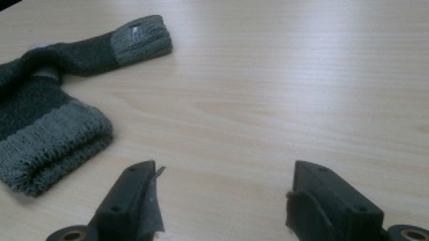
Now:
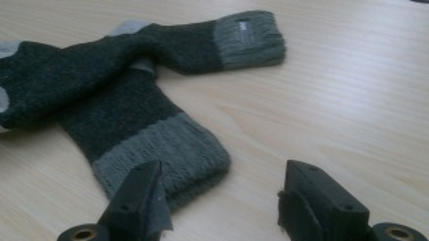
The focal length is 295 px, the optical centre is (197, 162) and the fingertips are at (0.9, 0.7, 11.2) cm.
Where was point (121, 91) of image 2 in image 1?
[23, 95]
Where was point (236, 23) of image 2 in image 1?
[129, 28]
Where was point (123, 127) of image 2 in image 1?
[21, 121]
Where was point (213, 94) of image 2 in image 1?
[109, 85]
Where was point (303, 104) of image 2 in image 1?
[187, 78]
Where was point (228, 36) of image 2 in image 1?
[121, 38]
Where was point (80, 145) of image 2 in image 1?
out of view
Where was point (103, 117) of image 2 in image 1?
[5, 118]
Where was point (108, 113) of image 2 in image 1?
[10, 114]
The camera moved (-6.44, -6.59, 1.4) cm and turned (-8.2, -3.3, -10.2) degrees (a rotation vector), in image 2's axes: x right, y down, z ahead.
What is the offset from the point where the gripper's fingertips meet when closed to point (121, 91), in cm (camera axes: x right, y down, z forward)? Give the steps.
In image 1: (23, 95)
Lens distortion: small
Without the rotation = (23, 95) rotated by (8.2, 3.3, 10.2) degrees = (55, 22)
Parallax in y = 22 - 91 = -69 px
Pixels from centre = 22 - 162 = -140 px
Depth = (focal length * move down - pixels from centre * move ahead) / parallax = (295 * (-6.59) - (-140) * 1.4) / (-69) = (-1944.05 - (-196)) / (-69) = -1748.05 / (-69) = 25.3 cm
Right of the camera = (x - centre x) * depth / focal length = (121 - 197) * 25.3 / 295 = -6.5 cm
Down from the camera = (y - centre y) * depth / focal length = (91 - 162) * 25.3 / 295 = -6.1 cm
Offset = (right, down, depth) - fingertips = (-6.5, -6.1, 25.3) - (0.9, 0.7, 11.2) = (-7.4, -6.8, 14.1) cm
If I closed now, would that point be between the fingertips? no
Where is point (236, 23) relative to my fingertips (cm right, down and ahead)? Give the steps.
In image 1: (129, 28)
Lens distortion: small
Without the rotation = (129, 28) rotated by (8.2, 3.3, 10.2) degrees = (172, -35)
Parallax in x = 172 - 236 = -64 px
Pixels from centre = 172 - 197 = -25 px
Depth = (focal length * move right - pixels from centre * move ahead) / parallax = (295 * (-6.44) - (-25) * 1.4) / (-64) = (-1899.8 - (-35)) / (-64) = -1864.8 / (-64) = 29.1 cm
Right of the camera = (x - centre x) * depth / focal length = (236 - 197) * 29.1 / 295 = 3.8 cm
Down from the camera = (y - centre y) * depth / focal length = (23 - 162) * 29.1 / 295 = -13.7 cm
Offset = (right, down, depth) - fingertips = (3.8, -13.7, 29.1) - (0.9, 0.7, 11.2) = (2.9, -14.4, 17.9) cm
If I closed now, would that point be between the fingertips? no
